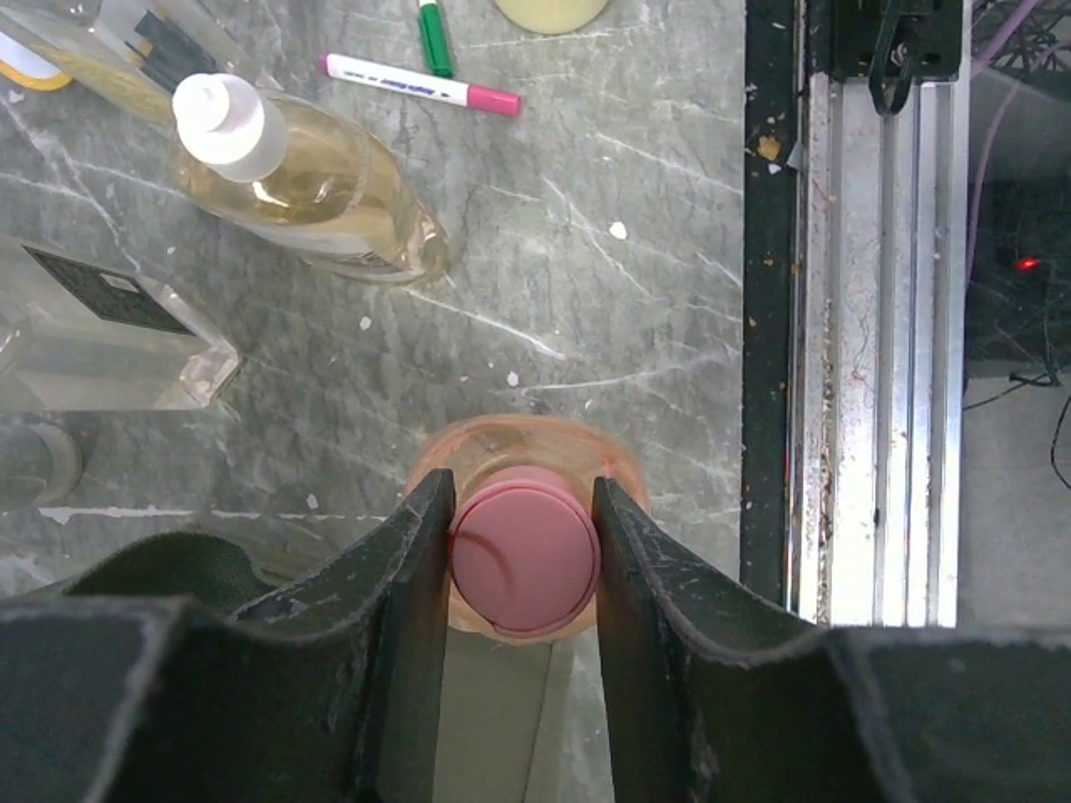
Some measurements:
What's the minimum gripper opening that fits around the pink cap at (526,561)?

1.2 in.

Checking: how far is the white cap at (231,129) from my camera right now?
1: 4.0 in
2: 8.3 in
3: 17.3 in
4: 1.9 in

2

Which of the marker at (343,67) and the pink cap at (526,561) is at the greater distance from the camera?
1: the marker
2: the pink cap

1

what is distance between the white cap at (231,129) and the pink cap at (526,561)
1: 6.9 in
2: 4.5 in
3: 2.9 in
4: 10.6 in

1

